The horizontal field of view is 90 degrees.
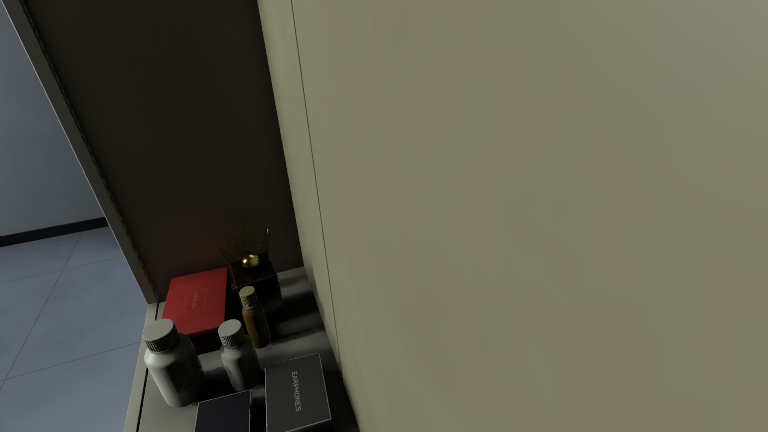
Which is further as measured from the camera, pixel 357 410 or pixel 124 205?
pixel 124 205

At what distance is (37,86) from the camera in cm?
218.9

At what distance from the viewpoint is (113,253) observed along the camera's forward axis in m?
2.403

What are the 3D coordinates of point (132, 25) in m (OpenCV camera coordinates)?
(-0.363, -0.275, 0.552)

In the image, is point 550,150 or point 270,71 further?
point 270,71

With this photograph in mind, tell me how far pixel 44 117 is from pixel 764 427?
10.146 feet

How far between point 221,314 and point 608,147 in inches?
27.56

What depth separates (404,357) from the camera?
24.0 centimetres

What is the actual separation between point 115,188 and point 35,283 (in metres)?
2.205

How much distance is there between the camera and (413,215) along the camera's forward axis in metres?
0.174

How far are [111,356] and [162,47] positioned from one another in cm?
170.4

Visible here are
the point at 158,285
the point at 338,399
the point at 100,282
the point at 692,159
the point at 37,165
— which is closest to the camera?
the point at 692,159

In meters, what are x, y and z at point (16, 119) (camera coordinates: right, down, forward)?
(-2.140, -0.562, 2.225)

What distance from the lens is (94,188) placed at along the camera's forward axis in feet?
2.080

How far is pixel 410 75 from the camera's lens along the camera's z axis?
5.74 inches

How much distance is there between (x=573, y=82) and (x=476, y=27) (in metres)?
0.037

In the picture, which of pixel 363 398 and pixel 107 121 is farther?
pixel 107 121

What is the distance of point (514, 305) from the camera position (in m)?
0.114

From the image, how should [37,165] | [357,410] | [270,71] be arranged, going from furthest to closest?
[37,165] > [270,71] > [357,410]

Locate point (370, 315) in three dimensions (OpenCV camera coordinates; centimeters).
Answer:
(-1.1, 8.0, 30.8)

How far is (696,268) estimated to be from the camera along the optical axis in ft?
0.204

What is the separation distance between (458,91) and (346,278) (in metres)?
0.284

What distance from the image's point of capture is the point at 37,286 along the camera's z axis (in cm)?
215.3
